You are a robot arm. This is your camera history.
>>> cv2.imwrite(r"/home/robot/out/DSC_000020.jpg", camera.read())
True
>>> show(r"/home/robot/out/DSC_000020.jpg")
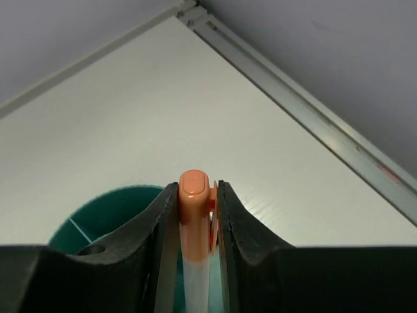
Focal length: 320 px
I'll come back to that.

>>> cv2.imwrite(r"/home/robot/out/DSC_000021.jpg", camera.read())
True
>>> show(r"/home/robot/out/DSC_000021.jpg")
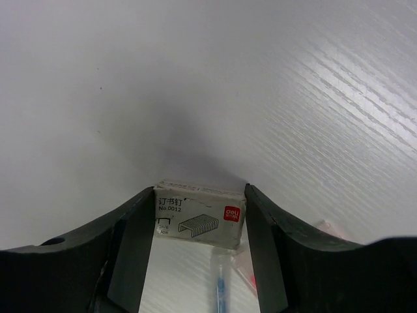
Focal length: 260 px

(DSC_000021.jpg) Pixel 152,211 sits 5 inches from the camera.
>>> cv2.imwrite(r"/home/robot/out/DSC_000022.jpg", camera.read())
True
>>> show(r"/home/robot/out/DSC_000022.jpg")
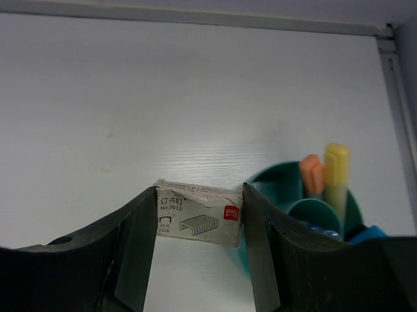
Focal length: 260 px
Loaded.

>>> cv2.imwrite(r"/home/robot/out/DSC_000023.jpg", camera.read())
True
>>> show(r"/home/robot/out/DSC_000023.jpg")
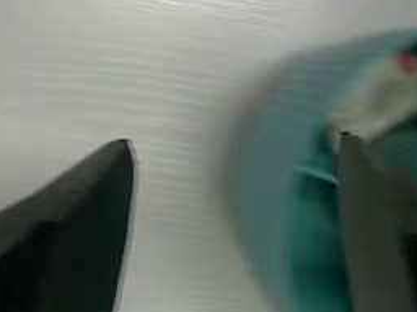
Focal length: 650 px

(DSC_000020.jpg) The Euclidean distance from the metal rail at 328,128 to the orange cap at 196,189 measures 11 inches.
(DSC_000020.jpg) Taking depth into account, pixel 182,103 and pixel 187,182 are 11 inches apart.
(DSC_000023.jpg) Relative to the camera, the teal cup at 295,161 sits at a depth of 8 inches.
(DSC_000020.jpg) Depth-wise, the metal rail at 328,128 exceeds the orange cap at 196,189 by 9 inches.
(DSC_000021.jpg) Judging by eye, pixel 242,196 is 5 inches from the camera.
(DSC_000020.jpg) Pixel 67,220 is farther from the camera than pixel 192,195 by 4 inches.
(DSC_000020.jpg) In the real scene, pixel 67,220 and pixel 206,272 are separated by 5 inches, point to point.
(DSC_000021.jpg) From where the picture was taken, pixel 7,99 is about 6 inches away.
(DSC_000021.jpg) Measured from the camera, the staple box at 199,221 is 5 inches away.
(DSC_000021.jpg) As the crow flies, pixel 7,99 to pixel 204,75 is 5 inches.
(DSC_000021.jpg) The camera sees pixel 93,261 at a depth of 3 inches.
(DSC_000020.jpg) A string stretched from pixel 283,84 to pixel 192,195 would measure 13 inches.
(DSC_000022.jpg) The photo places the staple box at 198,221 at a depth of 6 inches.
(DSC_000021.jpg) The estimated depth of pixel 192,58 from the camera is 5 inches.
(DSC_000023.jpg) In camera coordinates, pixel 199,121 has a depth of 12 inches.
